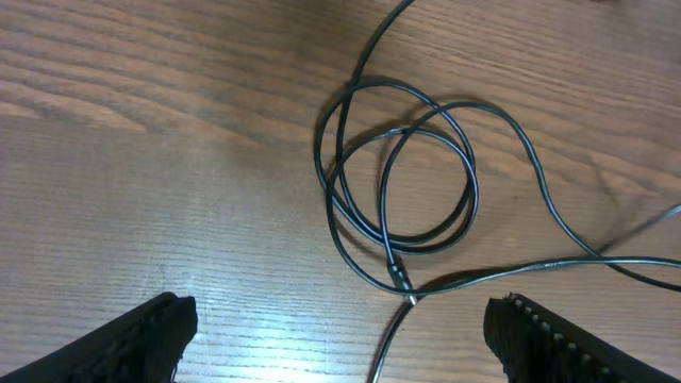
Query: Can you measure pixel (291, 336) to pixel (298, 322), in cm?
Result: About 1.1 cm apart.
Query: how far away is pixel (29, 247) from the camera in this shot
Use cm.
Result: Maybe 21.4 cm.
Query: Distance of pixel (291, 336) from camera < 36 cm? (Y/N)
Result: Y.
